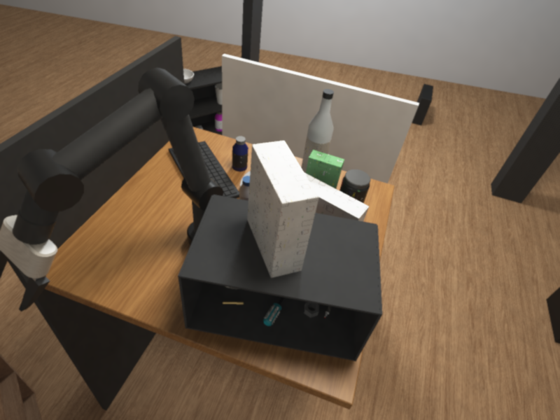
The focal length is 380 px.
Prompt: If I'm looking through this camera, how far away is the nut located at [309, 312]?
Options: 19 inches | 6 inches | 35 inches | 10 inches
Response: 35 inches

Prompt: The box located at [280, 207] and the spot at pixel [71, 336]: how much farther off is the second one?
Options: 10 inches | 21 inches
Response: 21 inches

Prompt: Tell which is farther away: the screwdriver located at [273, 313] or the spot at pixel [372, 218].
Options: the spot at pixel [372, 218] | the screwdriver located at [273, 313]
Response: the spot at pixel [372, 218]

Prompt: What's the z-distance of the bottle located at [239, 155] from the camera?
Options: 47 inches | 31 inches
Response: 47 inches

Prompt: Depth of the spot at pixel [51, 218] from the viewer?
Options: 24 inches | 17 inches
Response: 24 inches

